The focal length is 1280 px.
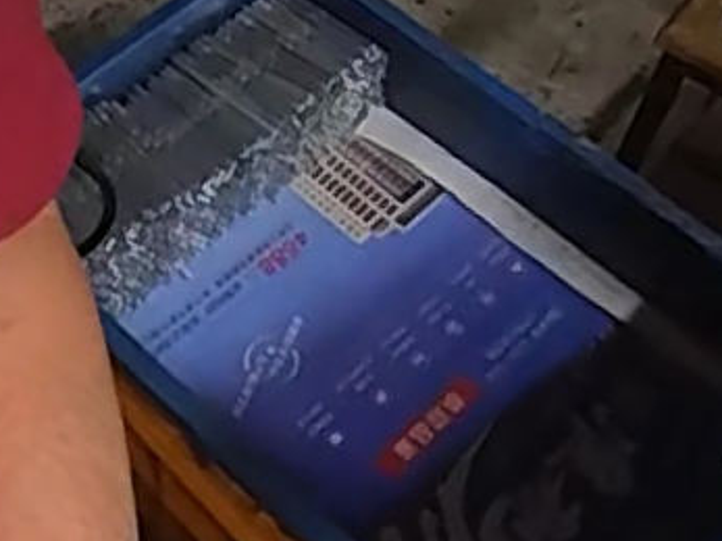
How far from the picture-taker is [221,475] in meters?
0.693

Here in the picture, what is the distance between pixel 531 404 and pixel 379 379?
3.42 inches

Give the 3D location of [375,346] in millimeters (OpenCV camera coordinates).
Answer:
(8, 43, 744)

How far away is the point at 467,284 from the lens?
770mm

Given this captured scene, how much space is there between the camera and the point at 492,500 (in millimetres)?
712

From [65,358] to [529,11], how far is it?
0.971m

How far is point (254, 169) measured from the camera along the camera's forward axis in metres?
0.748

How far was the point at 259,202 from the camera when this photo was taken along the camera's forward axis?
0.769 m

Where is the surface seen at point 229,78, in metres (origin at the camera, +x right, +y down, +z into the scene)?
(-0.079, -0.117, 0.766)

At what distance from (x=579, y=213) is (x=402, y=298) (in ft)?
0.379

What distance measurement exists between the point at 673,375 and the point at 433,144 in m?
0.201

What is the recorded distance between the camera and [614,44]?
3.969 ft

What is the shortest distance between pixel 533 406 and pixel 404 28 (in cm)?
23.8

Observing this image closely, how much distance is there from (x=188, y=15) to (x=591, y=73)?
53.8 cm

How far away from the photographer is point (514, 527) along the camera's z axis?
0.704m

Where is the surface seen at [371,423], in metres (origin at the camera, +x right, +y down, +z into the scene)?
(0.005, 0.085, 0.723)

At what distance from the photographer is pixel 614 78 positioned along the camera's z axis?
3.915 feet

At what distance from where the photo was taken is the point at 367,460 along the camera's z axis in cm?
71.0
